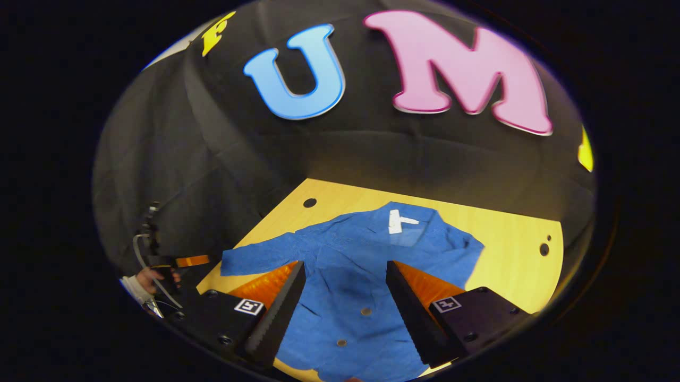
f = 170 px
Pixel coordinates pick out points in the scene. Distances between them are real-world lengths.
**Question:** how far is it point [470, 181] to point [380, 187]
**Answer:** 31.3 cm

**Question:** What's the depth to point [307, 181]?
**Answer:** 79.5 cm

**Question:** quick q: point [457, 101] under 40 cm from the cam? Yes or no?
**Answer:** yes

**Question:** How much more remote from the camera is point [281, 129] than point [271, 303]?
**Answer:** 47.9 cm

